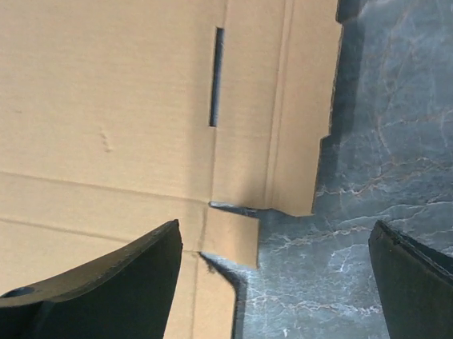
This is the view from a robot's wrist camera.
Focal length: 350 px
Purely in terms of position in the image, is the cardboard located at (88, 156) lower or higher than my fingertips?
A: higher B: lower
A
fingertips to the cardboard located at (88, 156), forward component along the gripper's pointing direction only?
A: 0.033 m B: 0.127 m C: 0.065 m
C
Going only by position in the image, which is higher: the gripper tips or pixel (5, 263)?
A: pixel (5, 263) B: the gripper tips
B
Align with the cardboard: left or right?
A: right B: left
B
